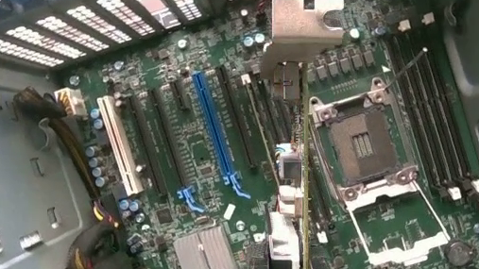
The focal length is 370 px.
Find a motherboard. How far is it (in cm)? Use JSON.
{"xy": [187, 133], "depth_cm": 32.2}
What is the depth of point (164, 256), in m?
0.324
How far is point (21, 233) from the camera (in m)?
0.232
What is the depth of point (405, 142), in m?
0.317
